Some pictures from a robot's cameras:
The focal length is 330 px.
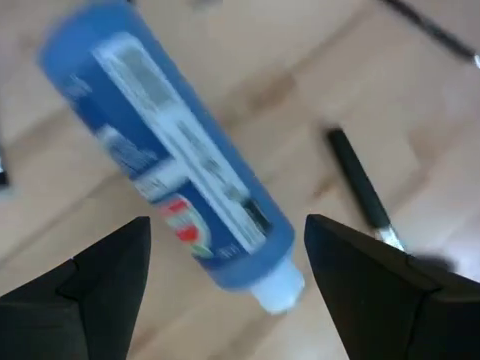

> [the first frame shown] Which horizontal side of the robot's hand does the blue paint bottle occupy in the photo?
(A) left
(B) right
A
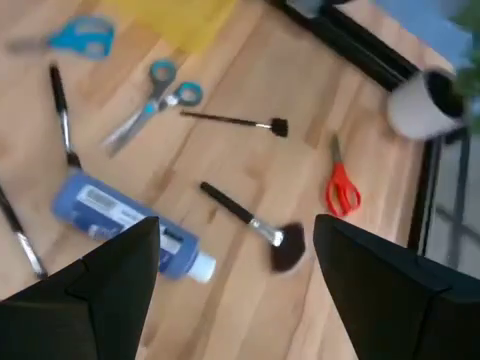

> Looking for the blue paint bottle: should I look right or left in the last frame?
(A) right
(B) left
B
